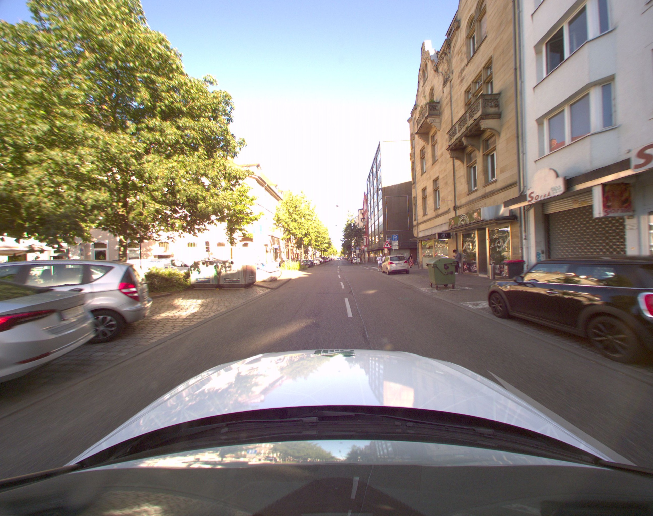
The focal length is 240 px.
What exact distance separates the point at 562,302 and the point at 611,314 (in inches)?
29.8

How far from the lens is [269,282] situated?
15.1m

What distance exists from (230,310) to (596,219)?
12380 mm

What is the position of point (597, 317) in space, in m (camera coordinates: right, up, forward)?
(3.92, -0.89, 3.60)

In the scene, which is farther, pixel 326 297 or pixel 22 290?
pixel 326 297

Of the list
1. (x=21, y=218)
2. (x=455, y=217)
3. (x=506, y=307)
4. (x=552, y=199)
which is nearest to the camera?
(x=506, y=307)

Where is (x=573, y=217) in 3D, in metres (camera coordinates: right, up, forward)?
(10.05, 1.62, 10.15)

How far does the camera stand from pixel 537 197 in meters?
8.63

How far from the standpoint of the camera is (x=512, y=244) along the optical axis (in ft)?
38.1

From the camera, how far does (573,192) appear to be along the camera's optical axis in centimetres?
848

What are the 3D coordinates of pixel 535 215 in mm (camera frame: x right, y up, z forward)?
(8563, 1691, 10248)

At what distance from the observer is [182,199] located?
337 inches

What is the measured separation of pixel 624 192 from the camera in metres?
6.84

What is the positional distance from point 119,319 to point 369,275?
659 inches

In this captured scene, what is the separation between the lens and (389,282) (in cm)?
1440

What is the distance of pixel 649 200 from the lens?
6503 millimetres

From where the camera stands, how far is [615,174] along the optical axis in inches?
250

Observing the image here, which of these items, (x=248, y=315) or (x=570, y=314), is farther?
(x=248, y=315)

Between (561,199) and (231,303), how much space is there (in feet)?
42.3

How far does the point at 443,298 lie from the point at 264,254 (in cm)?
3213

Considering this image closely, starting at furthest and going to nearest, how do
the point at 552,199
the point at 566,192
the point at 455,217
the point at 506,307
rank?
the point at 455,217
the point at 552,199
the point at 566,192
the point at 506,307

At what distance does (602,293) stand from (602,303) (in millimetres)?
146

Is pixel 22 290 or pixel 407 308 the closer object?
pixel 22 290
